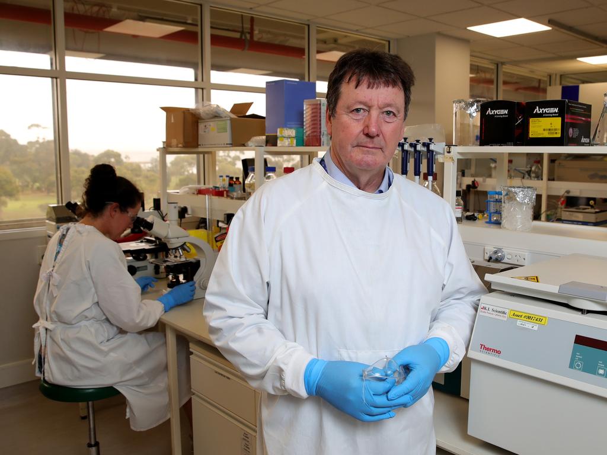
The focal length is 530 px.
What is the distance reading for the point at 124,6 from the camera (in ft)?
13.9

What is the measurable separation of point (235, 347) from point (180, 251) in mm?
1476

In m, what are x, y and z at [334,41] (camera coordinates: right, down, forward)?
(0.34, -2.01, 5.71)

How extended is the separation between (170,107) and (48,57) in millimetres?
1264

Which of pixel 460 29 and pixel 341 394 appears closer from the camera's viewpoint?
pixel 341 394

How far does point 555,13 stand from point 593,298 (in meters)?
4.80

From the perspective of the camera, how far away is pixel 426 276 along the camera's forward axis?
4.29 feet

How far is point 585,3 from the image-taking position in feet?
15.4

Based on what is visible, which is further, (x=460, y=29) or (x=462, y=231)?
(x=460, y=29)

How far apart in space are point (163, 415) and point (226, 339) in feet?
4.69

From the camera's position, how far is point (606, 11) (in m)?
4.98

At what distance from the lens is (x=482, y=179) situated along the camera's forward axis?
5.11 m

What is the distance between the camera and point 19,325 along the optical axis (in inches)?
141

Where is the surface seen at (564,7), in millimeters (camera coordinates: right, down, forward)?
(2381, -2003, 4816)

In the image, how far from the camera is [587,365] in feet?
3.65

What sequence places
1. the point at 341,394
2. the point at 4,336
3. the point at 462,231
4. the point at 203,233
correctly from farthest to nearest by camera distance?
1. the point at 4,336
2. the point at 203,233
3. the point at 462,231
4. the point at 341,394

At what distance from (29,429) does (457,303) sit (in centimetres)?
265

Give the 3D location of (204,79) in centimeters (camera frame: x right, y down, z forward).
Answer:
(-86, -130, 461)

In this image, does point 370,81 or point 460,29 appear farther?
point 460,29

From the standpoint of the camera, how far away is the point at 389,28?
5547 mm

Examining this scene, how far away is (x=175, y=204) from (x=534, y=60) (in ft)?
22.0

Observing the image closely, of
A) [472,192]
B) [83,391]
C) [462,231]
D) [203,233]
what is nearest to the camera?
[462,231]

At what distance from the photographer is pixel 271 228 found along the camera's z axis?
1247mm
